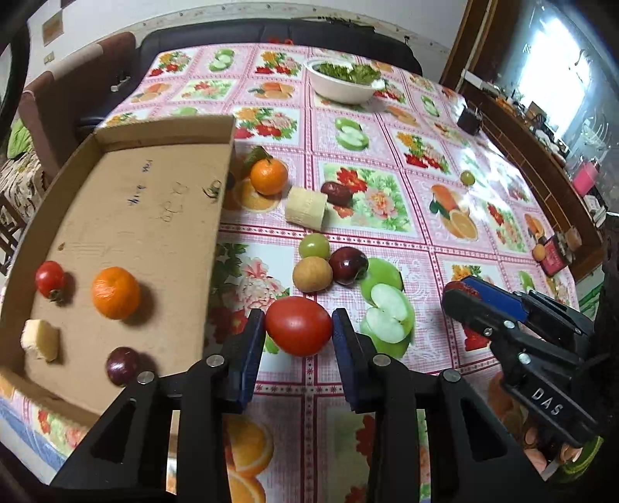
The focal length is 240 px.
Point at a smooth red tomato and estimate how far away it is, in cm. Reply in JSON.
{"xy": [300, 325], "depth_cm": 11.0}
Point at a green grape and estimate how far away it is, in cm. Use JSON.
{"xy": [314, 245], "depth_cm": 17.5}
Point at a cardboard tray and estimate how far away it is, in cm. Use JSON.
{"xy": [130, 201], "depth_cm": 18.6}
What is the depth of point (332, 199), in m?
0.22
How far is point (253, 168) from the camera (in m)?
0.20
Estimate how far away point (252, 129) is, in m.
0.28
